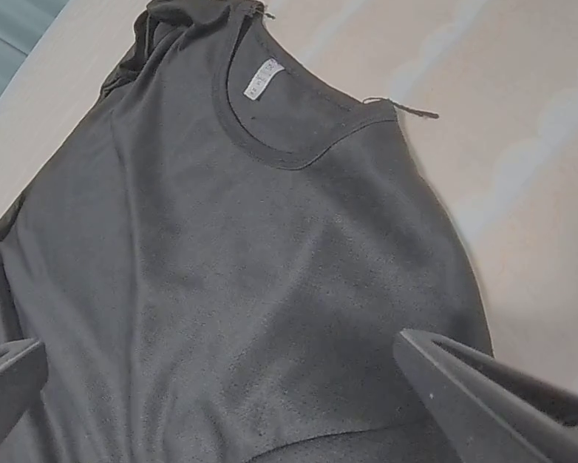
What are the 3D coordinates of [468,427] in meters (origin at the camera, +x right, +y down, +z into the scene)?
(0.038, 0.042, 0.077)

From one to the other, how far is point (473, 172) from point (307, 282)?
87 mm

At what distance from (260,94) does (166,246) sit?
0.120 m

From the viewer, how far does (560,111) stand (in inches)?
5.49

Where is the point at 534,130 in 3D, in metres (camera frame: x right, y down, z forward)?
(0.103, -0.037, 0.145)

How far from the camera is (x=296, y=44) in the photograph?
244mm

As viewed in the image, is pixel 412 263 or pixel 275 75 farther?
pixel 275 75

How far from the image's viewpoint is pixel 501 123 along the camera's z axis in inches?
6.05

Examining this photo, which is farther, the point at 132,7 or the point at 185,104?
the point at 132,7

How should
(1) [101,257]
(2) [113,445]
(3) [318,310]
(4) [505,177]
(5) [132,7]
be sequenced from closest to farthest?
(4) [505,177]
(3) [318,310]
(2) [113,445]
(1) [101,257]
(5) [132,7]

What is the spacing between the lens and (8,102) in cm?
90.9

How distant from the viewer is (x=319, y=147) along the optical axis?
204 mm

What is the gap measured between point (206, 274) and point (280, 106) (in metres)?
0.113

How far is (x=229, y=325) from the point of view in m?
0.198

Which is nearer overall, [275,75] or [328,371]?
[328,371]

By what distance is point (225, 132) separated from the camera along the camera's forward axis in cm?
25.3

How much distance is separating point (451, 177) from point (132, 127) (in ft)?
0.859

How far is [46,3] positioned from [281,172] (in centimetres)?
163.2

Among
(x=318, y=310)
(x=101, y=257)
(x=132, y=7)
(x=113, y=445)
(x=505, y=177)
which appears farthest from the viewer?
(x=132, y=7)

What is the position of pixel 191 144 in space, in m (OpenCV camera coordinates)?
(-0.071, -0.063, 0.270)

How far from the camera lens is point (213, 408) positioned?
0.573 feet

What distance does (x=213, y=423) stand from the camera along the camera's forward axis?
17.0 cm

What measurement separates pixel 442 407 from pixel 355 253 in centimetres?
9.1
